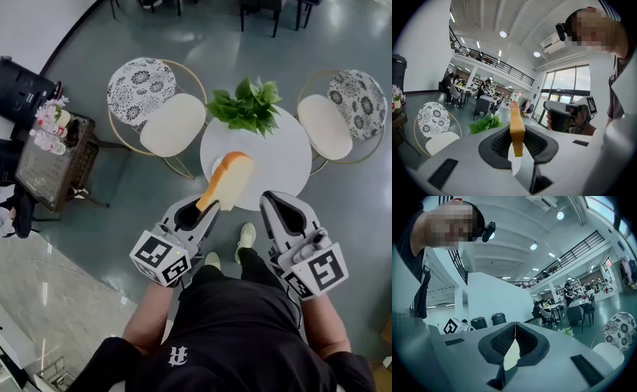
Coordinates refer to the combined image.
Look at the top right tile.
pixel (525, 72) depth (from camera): 5.248 m
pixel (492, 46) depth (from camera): 4.657 m
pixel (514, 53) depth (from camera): 4.621 m
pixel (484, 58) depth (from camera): 3.931 m
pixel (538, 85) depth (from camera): 4.807 m
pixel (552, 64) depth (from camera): 3.618 m
